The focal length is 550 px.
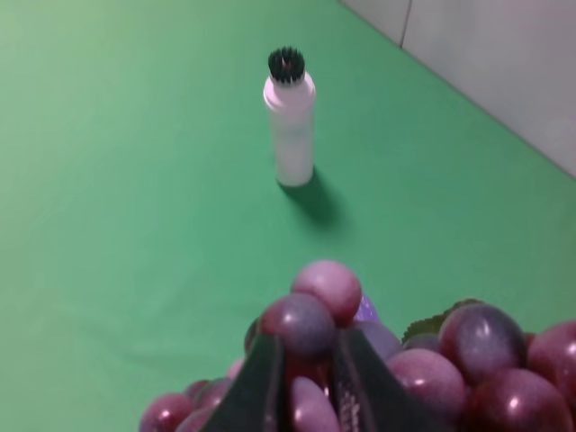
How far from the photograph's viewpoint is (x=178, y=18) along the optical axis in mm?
609

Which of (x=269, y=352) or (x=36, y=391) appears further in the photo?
(x=36, y=391)

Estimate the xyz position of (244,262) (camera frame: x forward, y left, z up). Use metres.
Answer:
(0.476, 0.040, -0.040)

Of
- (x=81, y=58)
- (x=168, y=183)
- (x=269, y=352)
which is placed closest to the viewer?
(x=269, y=352)

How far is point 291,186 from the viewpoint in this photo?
1.676 feet

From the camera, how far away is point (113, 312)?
1.490 feet

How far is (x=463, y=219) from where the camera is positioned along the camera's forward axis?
1.629 ft

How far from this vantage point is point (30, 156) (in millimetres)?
524

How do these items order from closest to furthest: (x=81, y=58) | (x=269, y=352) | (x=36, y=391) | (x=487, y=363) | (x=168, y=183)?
(x=269, y=352), (x=487, y=363), (x=36, y=391), (x=168, y=183), (x=81, y=58)

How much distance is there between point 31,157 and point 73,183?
0.052m

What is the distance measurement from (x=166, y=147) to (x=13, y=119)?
15.6 cm

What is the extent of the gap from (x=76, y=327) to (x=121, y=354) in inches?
1.74

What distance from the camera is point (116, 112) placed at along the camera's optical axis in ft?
1.800

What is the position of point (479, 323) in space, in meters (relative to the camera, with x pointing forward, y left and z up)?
(0.131, -0.045, -0.025)

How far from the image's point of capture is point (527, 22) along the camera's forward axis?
1.485 ft

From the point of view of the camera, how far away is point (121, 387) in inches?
16.81

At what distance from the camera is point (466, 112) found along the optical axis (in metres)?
0.552

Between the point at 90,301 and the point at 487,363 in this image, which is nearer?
the point at 487,363

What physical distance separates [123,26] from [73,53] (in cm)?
6.2

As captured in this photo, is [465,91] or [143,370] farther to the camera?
[465,91]

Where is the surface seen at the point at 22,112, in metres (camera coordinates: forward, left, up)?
(0.547, 0.265, 0.102)

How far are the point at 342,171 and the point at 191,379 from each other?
230 millimetres

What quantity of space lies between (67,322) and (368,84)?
36.4 centimetres
